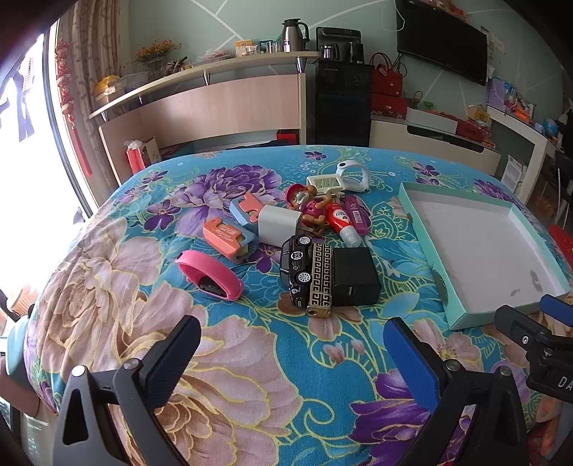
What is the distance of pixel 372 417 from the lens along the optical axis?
0.388 feet

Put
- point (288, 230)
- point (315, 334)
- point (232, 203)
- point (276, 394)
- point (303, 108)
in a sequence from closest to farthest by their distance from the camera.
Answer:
point (276, 394) < point (315, 334) < point (288, 230) < point (232, 203) < point (303, 108)

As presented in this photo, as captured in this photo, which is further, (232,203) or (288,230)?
(232,203)

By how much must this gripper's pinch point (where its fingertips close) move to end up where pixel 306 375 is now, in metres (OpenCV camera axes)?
(0.012, 0.058, 0.017)

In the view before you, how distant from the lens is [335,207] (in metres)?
0.27

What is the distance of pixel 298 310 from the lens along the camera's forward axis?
0.19 meters

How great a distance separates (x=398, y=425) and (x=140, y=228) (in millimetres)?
393

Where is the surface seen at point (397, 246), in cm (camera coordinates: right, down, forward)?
(12.9, -0.7, 24.3)

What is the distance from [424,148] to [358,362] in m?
1.59

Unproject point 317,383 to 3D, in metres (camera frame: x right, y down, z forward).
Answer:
(0.020, 0.097, 0.142)

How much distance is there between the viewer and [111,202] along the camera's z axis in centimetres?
35.0

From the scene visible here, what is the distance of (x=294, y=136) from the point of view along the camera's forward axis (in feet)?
4.50

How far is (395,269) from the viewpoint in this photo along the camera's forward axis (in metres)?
0.22

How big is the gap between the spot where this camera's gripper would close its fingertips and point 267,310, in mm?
62

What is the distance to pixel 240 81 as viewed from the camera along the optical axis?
1070 mm

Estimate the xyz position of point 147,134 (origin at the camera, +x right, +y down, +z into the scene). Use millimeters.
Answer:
(-1105, -910, 1252)

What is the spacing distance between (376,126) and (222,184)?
4.032 feet

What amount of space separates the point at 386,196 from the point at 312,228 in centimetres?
15.6

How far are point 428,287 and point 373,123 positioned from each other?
1314mm

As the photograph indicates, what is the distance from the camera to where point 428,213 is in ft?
0.93

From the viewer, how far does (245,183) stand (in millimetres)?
358

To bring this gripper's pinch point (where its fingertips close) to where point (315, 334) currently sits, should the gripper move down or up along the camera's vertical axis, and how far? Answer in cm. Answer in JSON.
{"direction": "down", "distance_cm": 3.3}

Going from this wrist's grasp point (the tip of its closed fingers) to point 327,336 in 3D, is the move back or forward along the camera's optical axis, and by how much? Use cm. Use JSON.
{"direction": "forward", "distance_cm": 4.0}

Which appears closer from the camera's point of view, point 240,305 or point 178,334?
point 178,334

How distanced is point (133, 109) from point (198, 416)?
191.4 cm

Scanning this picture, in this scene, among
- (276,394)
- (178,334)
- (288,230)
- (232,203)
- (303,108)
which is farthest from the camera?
(303,108)

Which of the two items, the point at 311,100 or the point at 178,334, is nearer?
the point at 178,334
